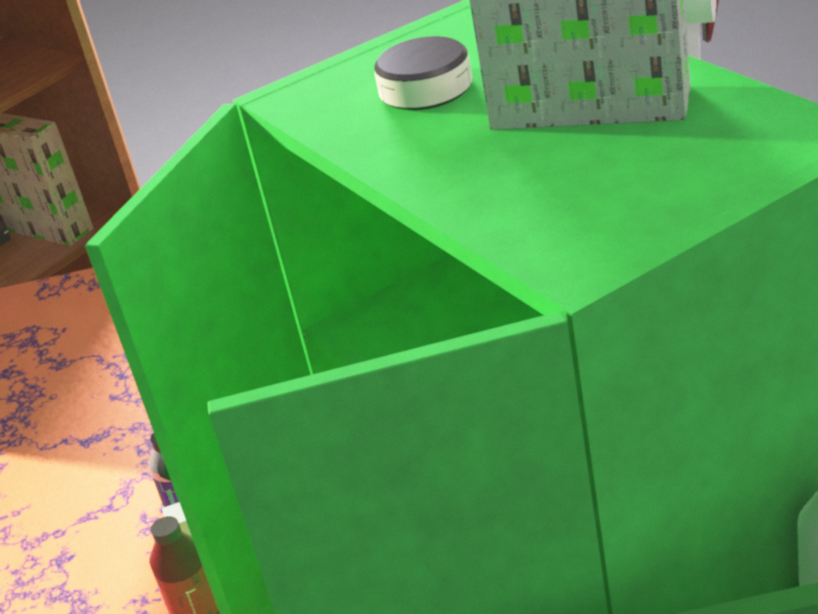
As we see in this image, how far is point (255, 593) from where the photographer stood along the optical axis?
139.1 cm

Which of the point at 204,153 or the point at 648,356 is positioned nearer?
the point at 648,356

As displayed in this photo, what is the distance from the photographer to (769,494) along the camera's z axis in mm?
1130

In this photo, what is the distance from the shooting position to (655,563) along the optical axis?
108.2 centimetres

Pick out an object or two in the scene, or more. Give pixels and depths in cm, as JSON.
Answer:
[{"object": "bottle", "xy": [179, 570], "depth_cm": 143.0}]

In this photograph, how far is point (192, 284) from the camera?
1.243m

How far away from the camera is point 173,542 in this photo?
4.688 ft

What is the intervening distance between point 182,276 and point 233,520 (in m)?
0.263

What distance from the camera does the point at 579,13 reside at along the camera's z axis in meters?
1.073

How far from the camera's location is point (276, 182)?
133.7cm

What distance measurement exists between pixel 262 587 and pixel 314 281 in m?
0.318

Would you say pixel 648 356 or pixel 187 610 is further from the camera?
pixel 187 610

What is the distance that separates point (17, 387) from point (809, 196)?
127.5 cm

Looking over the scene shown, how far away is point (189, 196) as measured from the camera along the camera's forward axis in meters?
1.227

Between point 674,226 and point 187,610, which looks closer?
point 674,226

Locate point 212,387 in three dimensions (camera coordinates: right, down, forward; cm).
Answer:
(-18.4, 7.5, 128.7)

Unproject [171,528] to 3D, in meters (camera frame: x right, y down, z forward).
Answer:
(-0.247, 0.230, 1.426)

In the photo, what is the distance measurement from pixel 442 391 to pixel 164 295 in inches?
14.63
